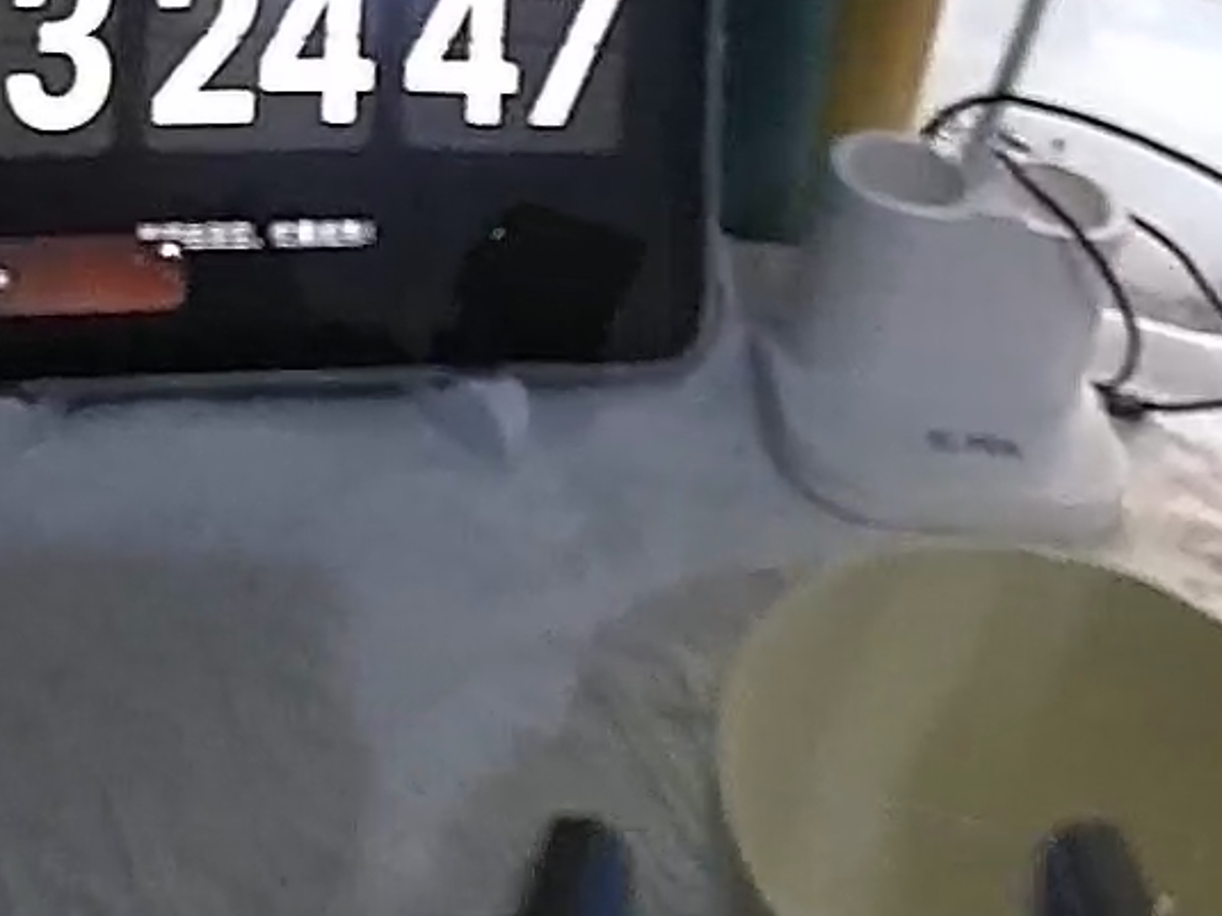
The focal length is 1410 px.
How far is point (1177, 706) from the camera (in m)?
0.267
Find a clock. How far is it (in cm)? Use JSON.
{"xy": [227, 46], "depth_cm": 31.5}
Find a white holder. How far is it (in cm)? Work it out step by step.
Location: (923, 366)
Edges: (774, 322), (1095, 345)
Apparent span = sqrt((1095 - 774)^2 + (345 - 322)^2) = 322 px
True span: about 9.3 cm
Depth = focal length * true span / apparent span = 1410 * 9.3 / 322 = 40.7 cm
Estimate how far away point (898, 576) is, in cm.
25.6
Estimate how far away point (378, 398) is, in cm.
35.7
